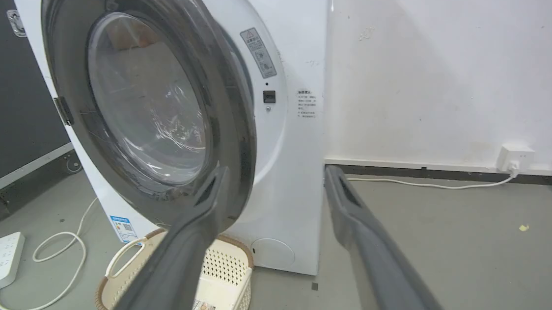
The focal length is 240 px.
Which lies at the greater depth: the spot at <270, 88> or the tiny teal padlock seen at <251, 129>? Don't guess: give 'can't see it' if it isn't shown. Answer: can't see it
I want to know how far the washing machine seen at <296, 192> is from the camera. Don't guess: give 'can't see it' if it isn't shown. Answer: It's about 49.7 centimetres away.
